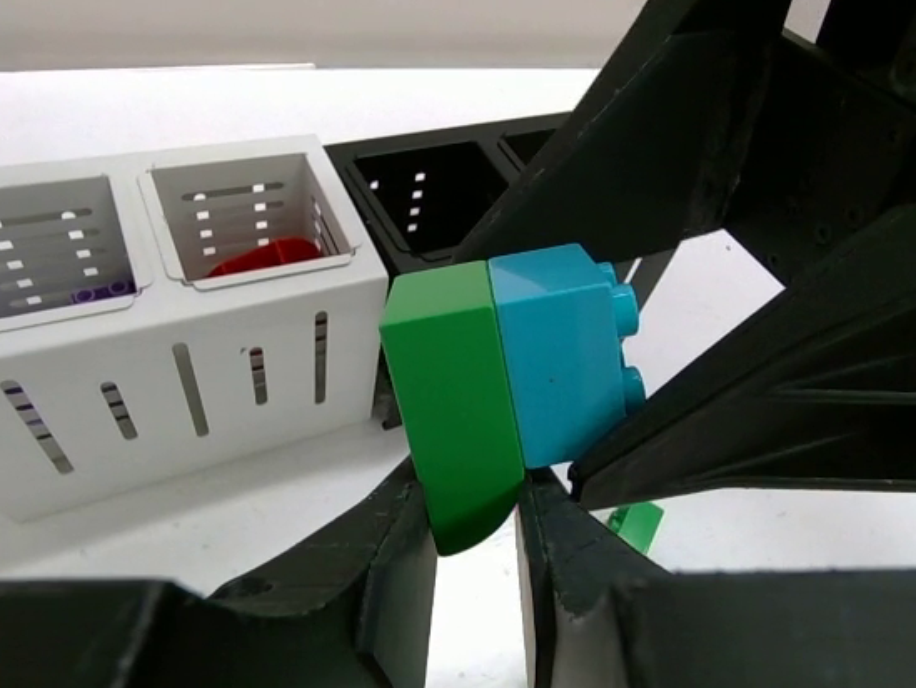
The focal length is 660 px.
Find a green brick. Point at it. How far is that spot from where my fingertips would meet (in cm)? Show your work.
Where the fingertips would meet: at (474, 463), depth ~ 14.9 cm
Green brick: at (437, 328), depth ~ 10.7 cm
Ahead = object depth - fingertip depth = 10.7 - 14.9 = -4.2 cm
Right of the fingertips ~ -0.4 cm
Down from the fingertips ~ -2.7 cm
Distance = sqrt(ahead**2 + right**2 + down**2) = sqrt((-4.2)**2 + (-0.4)**2 + (-2.7)**2) = 5.0 cm
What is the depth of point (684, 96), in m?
0.139
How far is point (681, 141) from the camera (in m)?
0.147
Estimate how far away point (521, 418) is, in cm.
11.5
